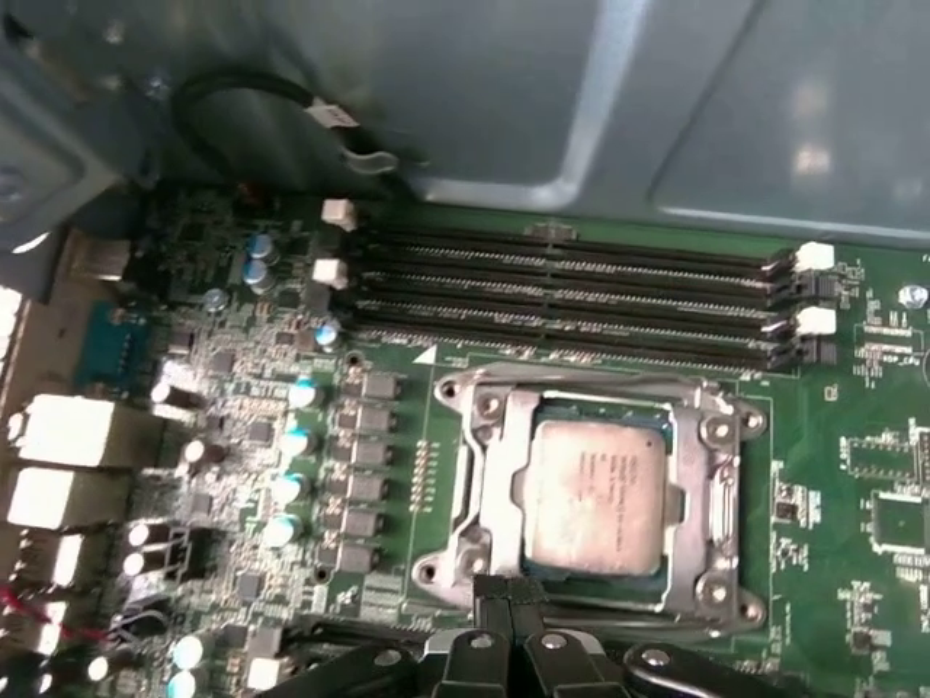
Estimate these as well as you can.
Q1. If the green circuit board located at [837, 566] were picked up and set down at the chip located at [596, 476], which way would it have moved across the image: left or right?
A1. Left.

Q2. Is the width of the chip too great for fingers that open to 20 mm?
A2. Yes.

